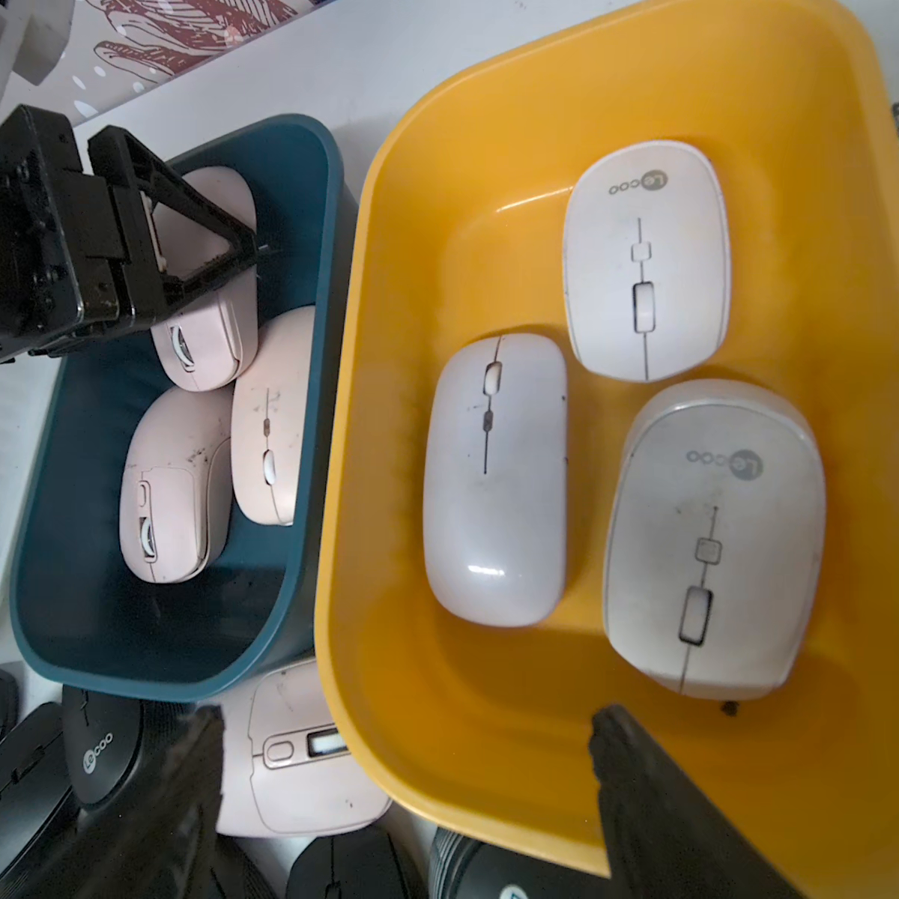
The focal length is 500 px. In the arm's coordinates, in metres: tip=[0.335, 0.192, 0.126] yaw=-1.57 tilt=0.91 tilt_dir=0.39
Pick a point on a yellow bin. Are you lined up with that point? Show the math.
Yellow bin: at (859, 772)
Where the gripper would land, going straight down: (536, 690)
Offset right in the image: about 0.084 m
Offset up in the image: about -0.012 m
Image right, in the arm's axes = (cos(yaw), sin(yaw)) = (cos(-1.57), sin(-1.57)) = (0.001, -1.000)
Image up, in the arm's axes = (-sin(yaw), cos(yaw)) = (1.000, 0.001)
Move = offset right * image right + offset up * image up = 0.084 * (0.001, -1.000) + (-0.012) * (1.000, 0.001) = (-0.012, -0.084) m
New position = tip + move = (0.335, 0.192) + (-0.012, -0.084) = (0.323, 0.108) m
Distance to move = sqrt((-0.012)^2 + (-0.084)^2) = 0.085 m
Lined up (within 0.02 m)? 0.085 >= 0.02, so no
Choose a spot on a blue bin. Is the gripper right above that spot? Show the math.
Blue bin: at (120, 634)
Where the gripper would land, going straight down: (536, 690)
Offset right in the image: about -0.206 m
Offset up in the image: about 0.016 m
Image right, in the arm's axes = (cos(yaw), sin(yaw)) = (cos(-1.57), sin(-1.57)) = (0.001, -1.000)
Image up, in the arm's axes = (-sin(yaw), cos(yaw)) = (1.000, 0.001)
Move = offset right * image right + offset up * image up = -0.206 * (0.001, -1.000) + 0.016 * (1.000, 0.001) = (0.016, 0.206) m
New position = tip + move = (0.335, 0.192) + (0.016, 0.206) = (0.351, 0.398) m
Distance to move = sqrt(0.016^2 + 0.206^2) = 0.207 m
Lined up (within 0.02 m)? 0.207 >= 0.02, so no
